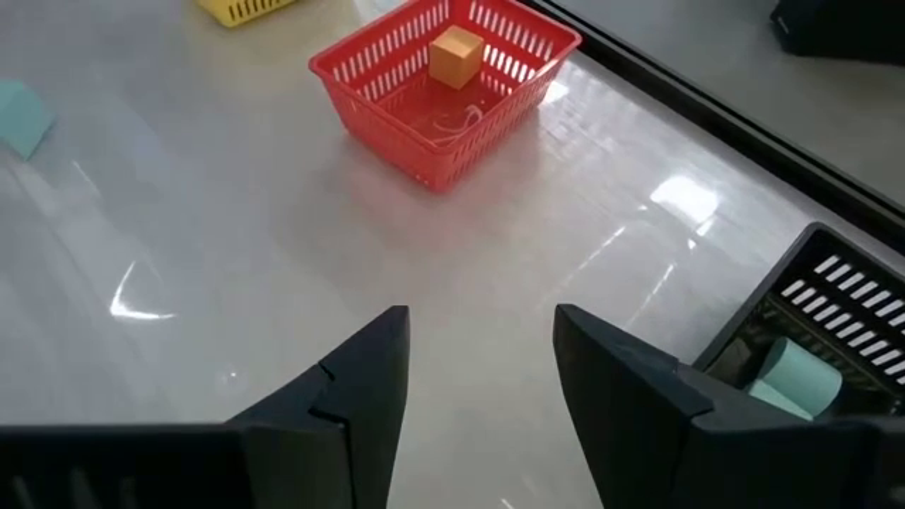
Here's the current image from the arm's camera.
Question: Is the teal block at (26, 119) still farther away than 0.1 m along the line the tool tip is pointing?
Answer: yes

Question: In the left-right direction, how far is the teal block at (26, 119) from the fingers? Reply in plain English.
Answer: The off-center distance of the teal block at (26, 119) from the gripper centerline is 0.308 m left.

Question: In the wrist camera, up or down from the end effector centerline, how far is the orange block at (457, 48)? Reply in plain English.
Answer: In the gripper's frame, the orange block at (457, 48) sits relative to its pointing line, up or down, at 0.078 m up.

Question: How far do the fingertips need to slide left or right to match up with the orange block at (457, 48)? Reply in plain English.
Answer: The TCP must translate sideways to align with the orange block at (457, 48), by 0.006 m left.

Question: Robot, how far forward along the approach axis is the orange block at (457, 48) from your fingertips? Reply in plain English.
Answer: For the fingertips to be even with the orange block at (457, 48), the arm must advance 0.270 m.

